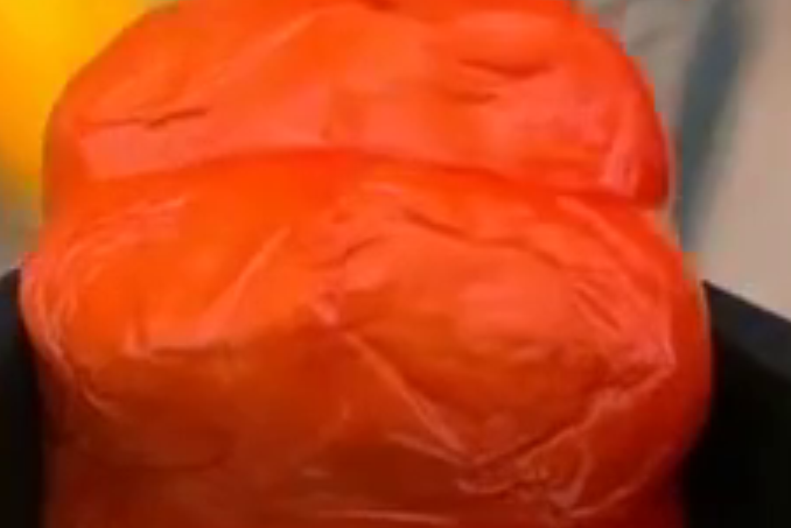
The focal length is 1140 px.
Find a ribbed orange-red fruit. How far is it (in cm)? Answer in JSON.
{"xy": [362, 337], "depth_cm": 7.1}
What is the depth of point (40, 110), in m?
0.271
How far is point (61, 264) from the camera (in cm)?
8.0
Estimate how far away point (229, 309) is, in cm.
7.2
